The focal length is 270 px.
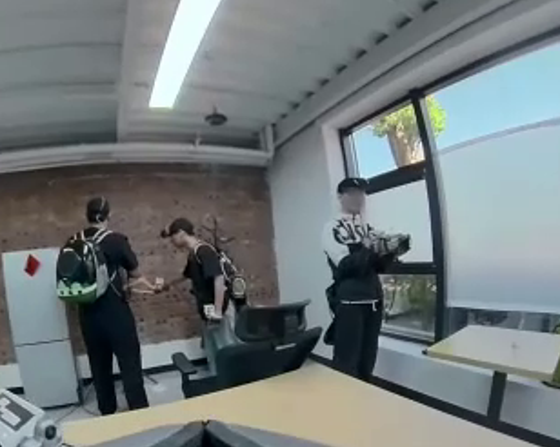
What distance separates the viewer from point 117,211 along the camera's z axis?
2480mm

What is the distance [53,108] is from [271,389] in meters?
2.598

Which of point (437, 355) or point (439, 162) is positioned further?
point (439, 162)

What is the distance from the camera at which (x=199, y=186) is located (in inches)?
120.10

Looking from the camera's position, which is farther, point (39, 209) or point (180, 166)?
point (180, 166)

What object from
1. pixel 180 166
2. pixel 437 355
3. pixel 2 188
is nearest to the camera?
pixel 437 355

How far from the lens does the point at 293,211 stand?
3.240 meters

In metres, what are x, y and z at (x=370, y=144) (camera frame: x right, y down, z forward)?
(0.887, -0.781, 2.776)

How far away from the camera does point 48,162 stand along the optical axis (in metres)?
1.990

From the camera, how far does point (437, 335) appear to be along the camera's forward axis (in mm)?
2091

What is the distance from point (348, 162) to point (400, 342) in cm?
180.1

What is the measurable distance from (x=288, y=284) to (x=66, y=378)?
8.457 ft

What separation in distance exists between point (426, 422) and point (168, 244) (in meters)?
2.700

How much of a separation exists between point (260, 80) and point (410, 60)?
120.9cm

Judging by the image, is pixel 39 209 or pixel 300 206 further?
pixel 300 206

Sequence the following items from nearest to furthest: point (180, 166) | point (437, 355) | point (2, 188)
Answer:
point (437, 355) → point (2, 188) → point (180, 166)

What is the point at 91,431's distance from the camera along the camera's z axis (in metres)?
0.474

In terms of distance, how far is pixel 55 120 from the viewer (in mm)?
1936

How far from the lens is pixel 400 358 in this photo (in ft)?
6.836

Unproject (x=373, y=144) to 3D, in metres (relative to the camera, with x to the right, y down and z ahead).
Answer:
(0.913, -0.774, 2.746)

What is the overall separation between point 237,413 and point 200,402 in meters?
0.135

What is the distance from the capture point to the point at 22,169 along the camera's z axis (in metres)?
1.886

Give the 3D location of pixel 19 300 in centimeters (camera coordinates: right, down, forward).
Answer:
(-195.8, 50.5, 142.7)
